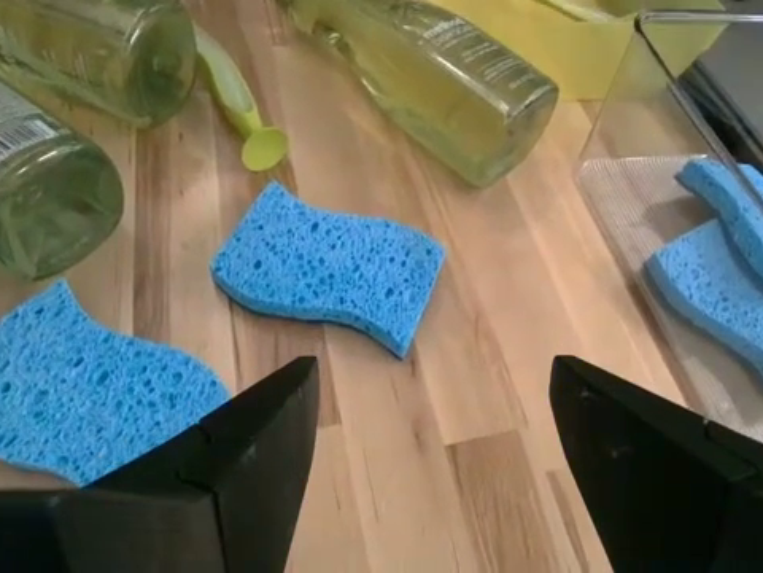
To crop this photo so the soap bottle located at (x=11, y=182) is cut out but the blue sponge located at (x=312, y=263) stays in, which side should be trimmed: left or right? left
If this photo were printed on thin paper and held up to a light, would the blue sponge look to the left or right of the soap bottle located at (x=11, y=182) when seen from the back? left
